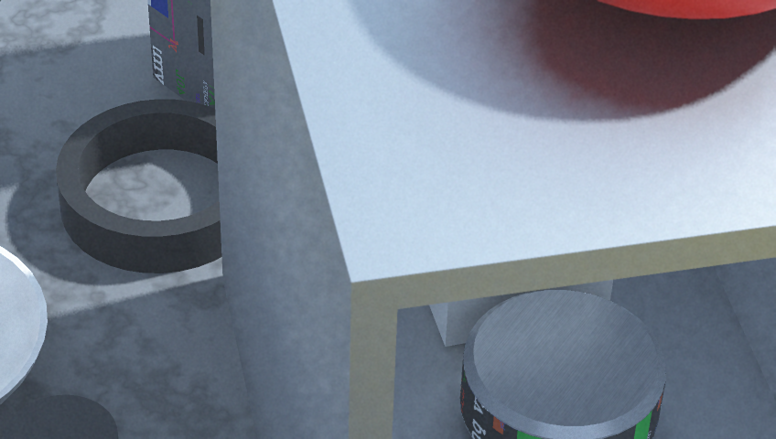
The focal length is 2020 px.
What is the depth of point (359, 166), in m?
0.571
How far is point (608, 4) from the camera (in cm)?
60.8
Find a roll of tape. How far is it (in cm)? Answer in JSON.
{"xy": [125, 233], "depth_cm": 92.2}
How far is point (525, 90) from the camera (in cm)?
59.8
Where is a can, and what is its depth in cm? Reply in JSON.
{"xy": [561, 370], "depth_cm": 83.6}
